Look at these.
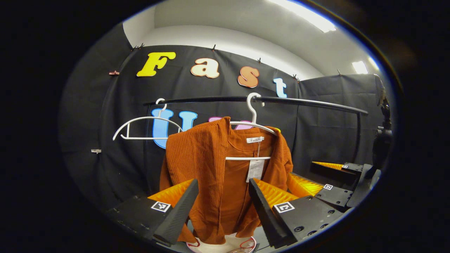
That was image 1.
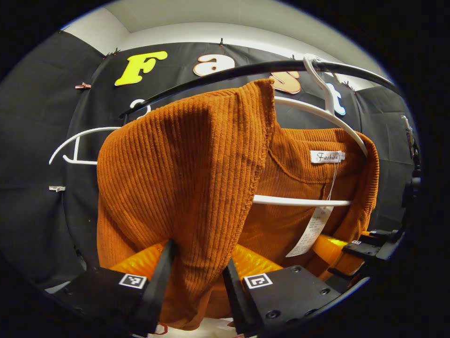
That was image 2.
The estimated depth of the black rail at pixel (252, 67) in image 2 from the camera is 145 millimeters.
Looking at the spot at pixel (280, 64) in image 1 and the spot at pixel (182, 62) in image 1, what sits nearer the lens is the spot at pixel (182, 62) in image 1.
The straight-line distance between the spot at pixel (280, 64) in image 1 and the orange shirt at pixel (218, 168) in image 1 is 1822 millimeters.
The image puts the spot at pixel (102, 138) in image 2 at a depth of 574 millimeters.
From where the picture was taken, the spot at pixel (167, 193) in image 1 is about 92 millimeters away.
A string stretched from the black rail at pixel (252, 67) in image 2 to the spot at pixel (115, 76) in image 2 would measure 989 millimeters.
